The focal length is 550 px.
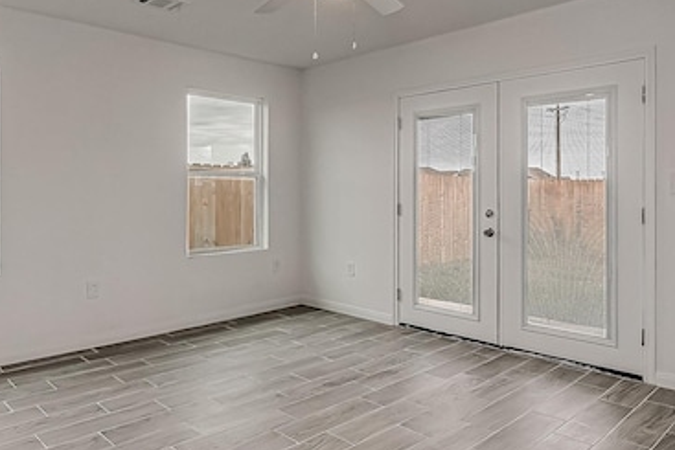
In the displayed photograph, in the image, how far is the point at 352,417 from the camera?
10.5 feet

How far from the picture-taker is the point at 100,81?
4.32m

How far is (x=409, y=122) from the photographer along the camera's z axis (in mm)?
5055

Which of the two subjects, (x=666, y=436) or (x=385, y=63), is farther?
(x=385, y=63)

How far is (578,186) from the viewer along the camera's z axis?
4.09m

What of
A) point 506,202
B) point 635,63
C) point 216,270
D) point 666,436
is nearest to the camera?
point 666,436

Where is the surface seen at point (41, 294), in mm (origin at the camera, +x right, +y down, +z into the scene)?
(-2279, 530, 4082)

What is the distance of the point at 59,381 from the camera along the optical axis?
3630 millimetres

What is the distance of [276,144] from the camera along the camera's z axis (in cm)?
576

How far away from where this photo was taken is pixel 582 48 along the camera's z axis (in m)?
3.99

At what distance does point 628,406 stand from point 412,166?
8.24ft

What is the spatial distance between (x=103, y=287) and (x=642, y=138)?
416cm

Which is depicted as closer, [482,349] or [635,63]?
[635,63]

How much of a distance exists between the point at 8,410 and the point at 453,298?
11.2 ft

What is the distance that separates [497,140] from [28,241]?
3730 mm

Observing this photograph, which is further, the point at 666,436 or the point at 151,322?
the point at 151,322

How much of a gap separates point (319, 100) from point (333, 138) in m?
0.48

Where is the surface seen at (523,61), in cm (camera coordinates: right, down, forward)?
(142, -127, 428)

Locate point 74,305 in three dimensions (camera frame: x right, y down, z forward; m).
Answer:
(-2.11, 0.64, 4.27)

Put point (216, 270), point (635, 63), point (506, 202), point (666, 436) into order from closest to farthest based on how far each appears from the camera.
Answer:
point (666, 436), point (635, 63), point (506, 202), point (216, 270)

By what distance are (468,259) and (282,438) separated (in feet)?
7.96

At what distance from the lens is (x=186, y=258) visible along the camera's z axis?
5.03 meters

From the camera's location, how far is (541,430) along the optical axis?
309cm
